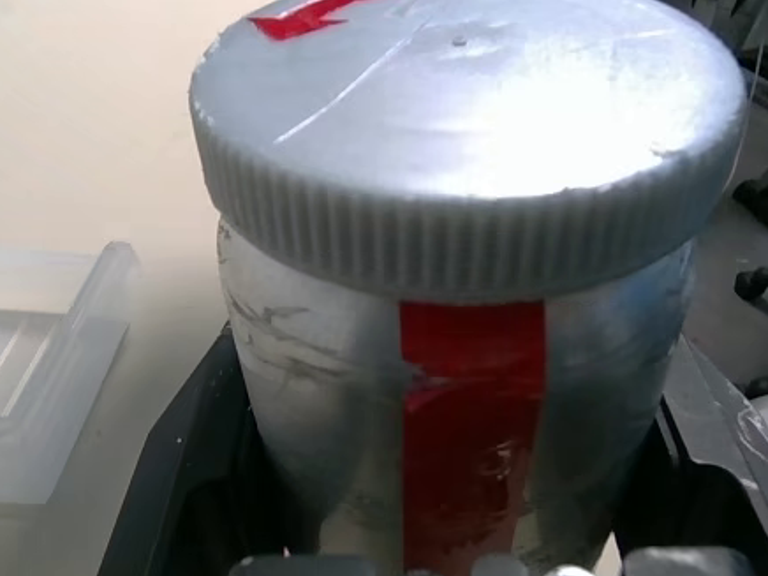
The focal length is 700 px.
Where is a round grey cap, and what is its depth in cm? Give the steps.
Location: (480, 132)
Endpoints: (196, 134), (738, 134)
Size in the image = 738 − 196 = 542 px
Actual size ≈ 4.9 cm
Distance = focal length × actual size / size in the image = 700 × 4.9 / 542 = 6.3 cm
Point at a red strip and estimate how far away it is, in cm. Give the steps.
Location: (472, 411)
Endpoints: (403, 445), (532, 443)
Size in the image = √((532 − 403)² + (445 − 443)²) = 129 px
Actual size ≈ 1.3 cm
Distance = focal length × actual size / size in the image = 700 × 1.3 / 129 = 7.1 cm
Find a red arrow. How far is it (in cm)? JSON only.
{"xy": [307, 18], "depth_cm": 7.8}
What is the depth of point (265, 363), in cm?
7.5
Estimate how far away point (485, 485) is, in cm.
7.4
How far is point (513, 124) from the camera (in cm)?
6.1
